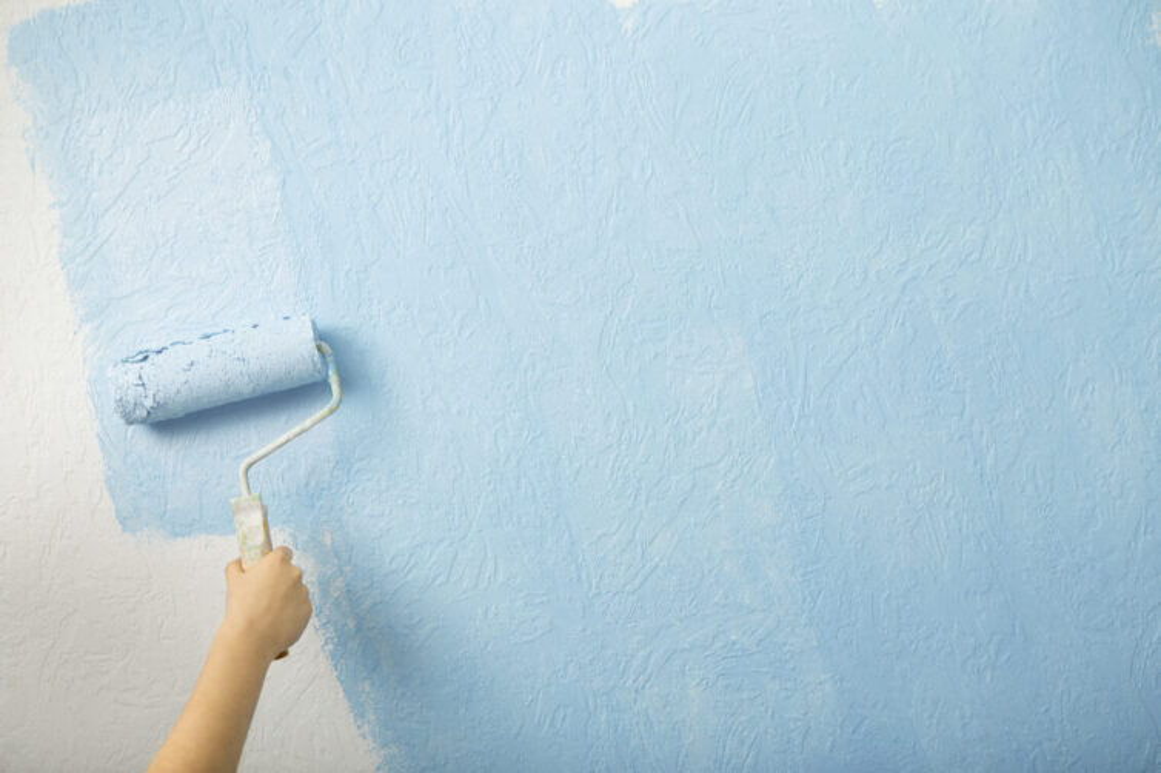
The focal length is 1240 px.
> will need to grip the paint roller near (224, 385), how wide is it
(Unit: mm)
172 mm.
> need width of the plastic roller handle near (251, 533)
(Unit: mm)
27 mm.
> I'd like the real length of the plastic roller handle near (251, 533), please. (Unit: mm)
142 mm.
